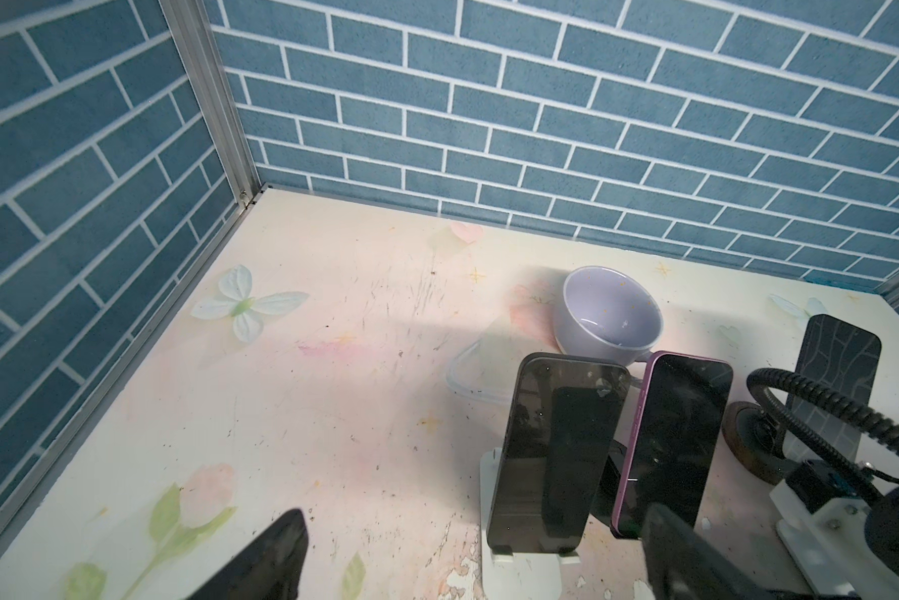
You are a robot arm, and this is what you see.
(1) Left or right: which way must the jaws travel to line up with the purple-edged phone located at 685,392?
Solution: Right
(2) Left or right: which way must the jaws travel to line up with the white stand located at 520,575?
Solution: Right
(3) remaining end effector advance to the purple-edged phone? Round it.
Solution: 15 cm
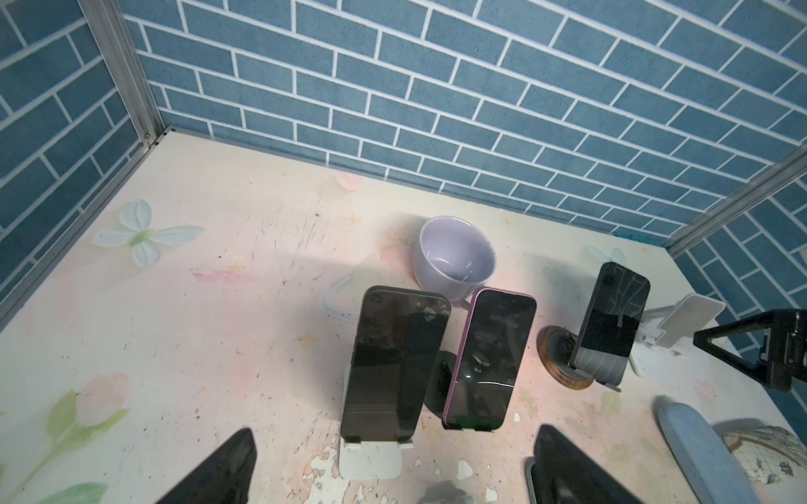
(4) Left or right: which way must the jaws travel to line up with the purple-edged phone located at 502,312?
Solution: Right
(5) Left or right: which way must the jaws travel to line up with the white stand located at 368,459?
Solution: Left
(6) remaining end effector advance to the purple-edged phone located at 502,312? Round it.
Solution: 18 cm
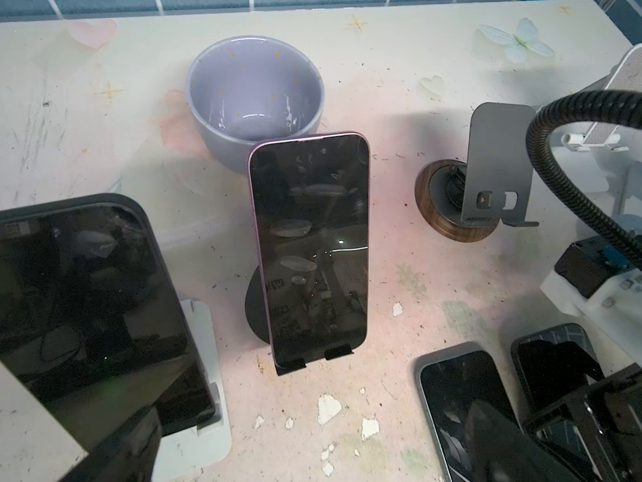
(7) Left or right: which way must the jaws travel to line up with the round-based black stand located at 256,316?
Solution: Left
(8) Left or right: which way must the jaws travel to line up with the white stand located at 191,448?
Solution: Left
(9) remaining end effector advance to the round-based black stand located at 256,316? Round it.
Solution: 15 cm
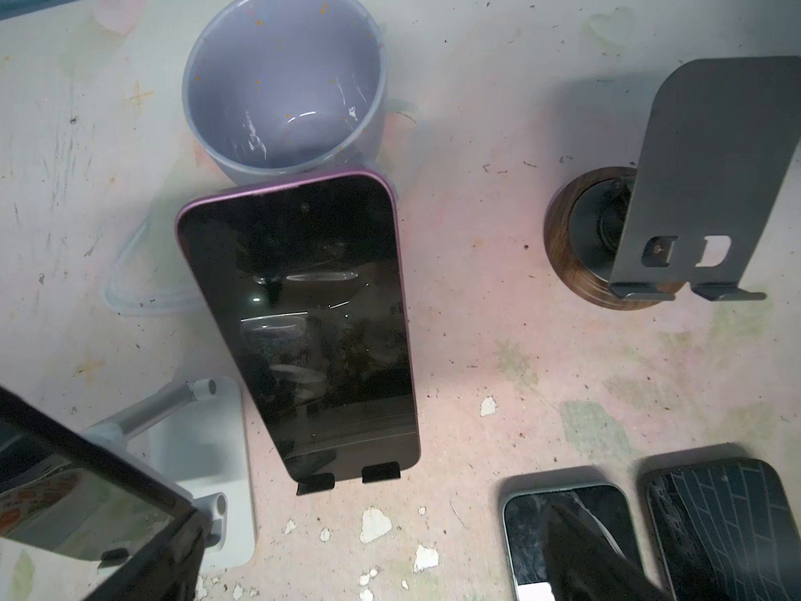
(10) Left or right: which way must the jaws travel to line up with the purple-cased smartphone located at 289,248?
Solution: Left
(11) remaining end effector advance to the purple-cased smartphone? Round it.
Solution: 5 cm
